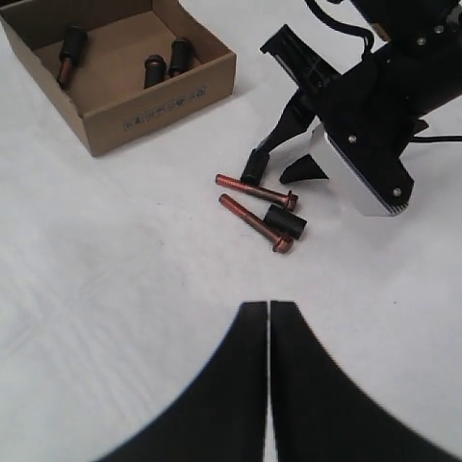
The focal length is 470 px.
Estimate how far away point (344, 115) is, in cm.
29.4
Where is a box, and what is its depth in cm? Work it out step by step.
Pixel: (162, 105)
Edges: (40, 87), (193, 17)
Apparent size = √((193 - 40)² + (87 - 17)²) = 168 px
True size ≈ 15.4 cm
Distance from the camera = focal length · true size / apparent size = 470 · 15.4 / 168 = 43.1 cm
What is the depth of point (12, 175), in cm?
39.4
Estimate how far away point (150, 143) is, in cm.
43.0
